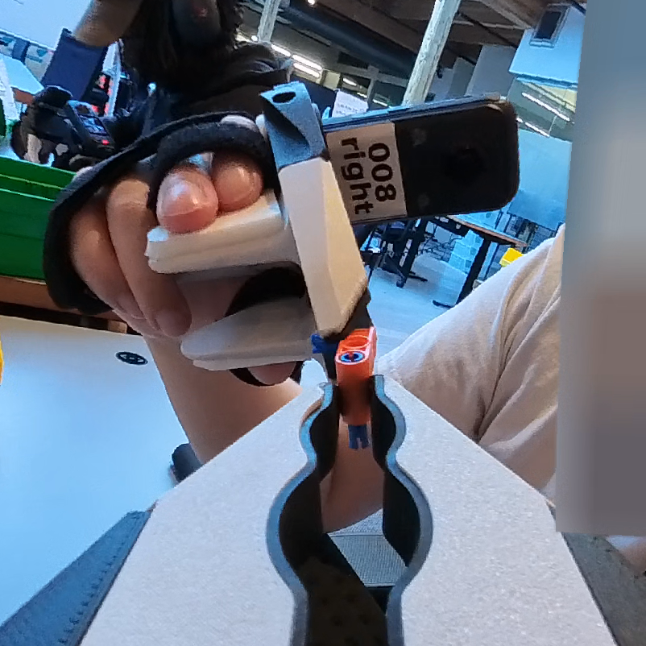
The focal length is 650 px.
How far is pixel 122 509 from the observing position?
49.2 cm

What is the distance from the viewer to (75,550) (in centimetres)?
43.2

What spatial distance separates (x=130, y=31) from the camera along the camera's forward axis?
0.895 feet

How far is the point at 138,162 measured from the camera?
0.233m

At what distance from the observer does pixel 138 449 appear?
586mm
